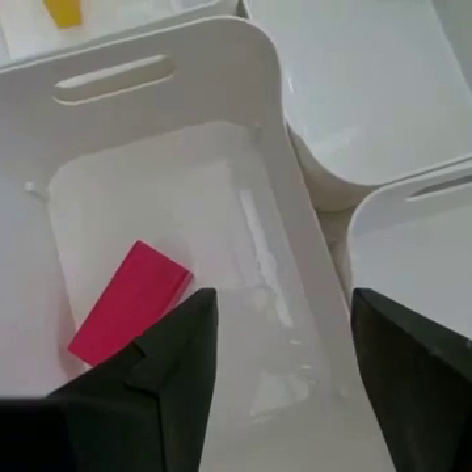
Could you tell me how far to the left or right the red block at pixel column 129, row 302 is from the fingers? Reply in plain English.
Approximately 7 centimeters to the left.
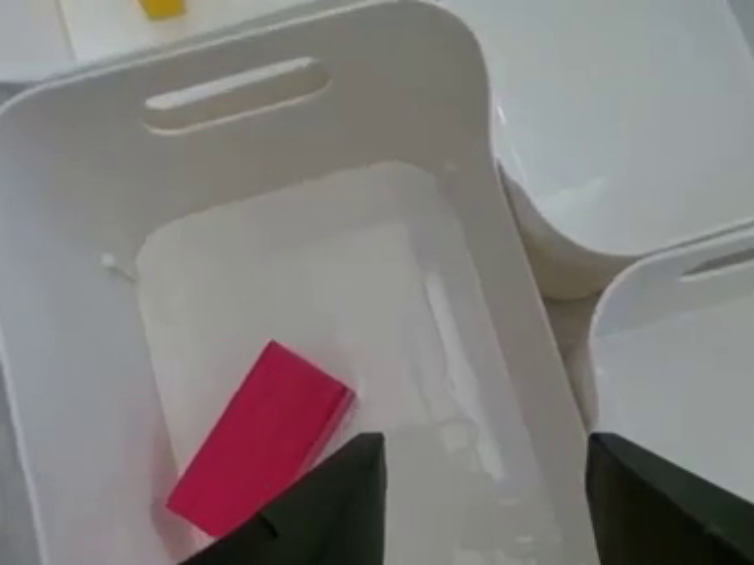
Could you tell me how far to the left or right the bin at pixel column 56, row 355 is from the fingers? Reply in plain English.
Approximately 11 centimeters to the left.
